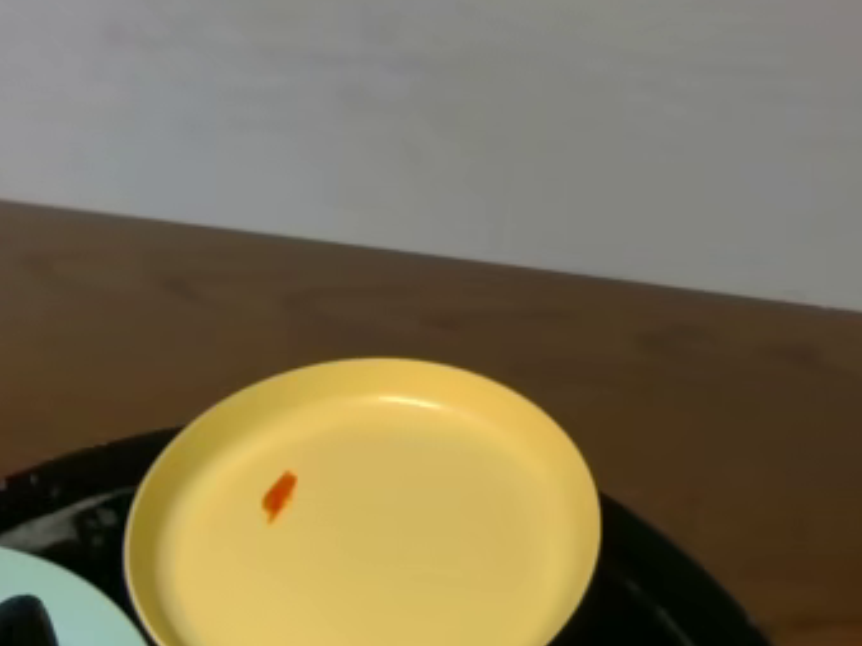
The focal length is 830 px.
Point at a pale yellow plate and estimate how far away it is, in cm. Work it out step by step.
Position in the image: (349, 609)
Opposite edges: (125, 540), (598, 540)
Size in pixels = 598 - 125 = 473 px
Actual size ≈ 18.2 cm
Distance from the camera = focal length · actual size / size in pixels = 830 · 18.2 / 473 = 31.9 cm
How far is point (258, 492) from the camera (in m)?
0.35
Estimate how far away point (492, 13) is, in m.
0.54
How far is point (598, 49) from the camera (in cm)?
53.6
